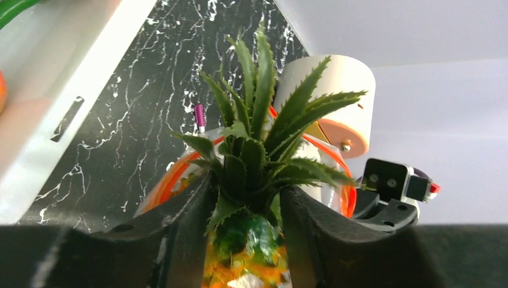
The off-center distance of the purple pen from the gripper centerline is 94 mm to the left.
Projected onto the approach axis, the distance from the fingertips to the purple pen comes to 282 mm.
